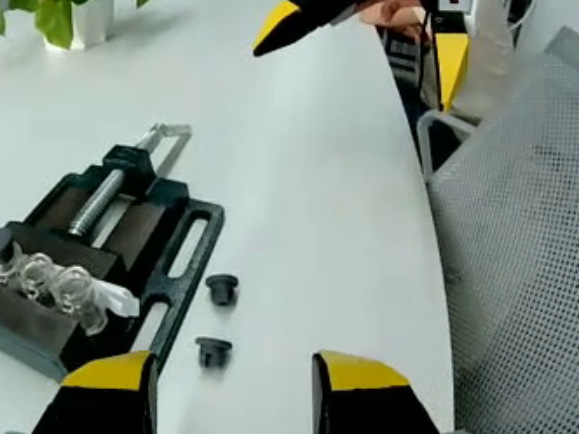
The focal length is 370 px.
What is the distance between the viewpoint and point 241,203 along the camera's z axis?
27.6 centimetres

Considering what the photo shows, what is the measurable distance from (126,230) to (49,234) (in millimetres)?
47

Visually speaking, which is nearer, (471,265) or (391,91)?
(471,265)

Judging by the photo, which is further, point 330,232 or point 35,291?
point 330,232

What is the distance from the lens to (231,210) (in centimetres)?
27.0

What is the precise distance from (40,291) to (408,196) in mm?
282

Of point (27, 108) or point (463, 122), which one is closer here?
point (27, 108)

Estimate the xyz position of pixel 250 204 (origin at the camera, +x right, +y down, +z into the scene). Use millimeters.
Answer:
(-29, -9, 276)

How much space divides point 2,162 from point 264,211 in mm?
257

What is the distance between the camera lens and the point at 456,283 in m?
0.268

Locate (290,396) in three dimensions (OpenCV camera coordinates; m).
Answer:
(0.003, 0.092, 0.175)

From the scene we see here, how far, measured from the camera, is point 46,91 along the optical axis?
38.5 cm

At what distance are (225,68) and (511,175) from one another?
38.0cm

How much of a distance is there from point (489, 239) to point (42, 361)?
296 millimetres

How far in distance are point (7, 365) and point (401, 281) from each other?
0.250m

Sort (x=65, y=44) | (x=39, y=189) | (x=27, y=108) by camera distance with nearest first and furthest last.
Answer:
(x=39, y=189) → (x=27, y=108) → (x=65, y=44)

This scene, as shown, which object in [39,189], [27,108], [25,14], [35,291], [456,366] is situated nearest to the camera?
[35,291]

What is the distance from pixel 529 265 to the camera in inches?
8.43

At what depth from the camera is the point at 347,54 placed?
57.9cm

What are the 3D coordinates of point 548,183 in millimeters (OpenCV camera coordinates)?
(186, -20, 216)

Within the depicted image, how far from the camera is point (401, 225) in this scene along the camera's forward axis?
28.3cm

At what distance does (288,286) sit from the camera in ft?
0.744

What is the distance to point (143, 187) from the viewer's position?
0.764 feet
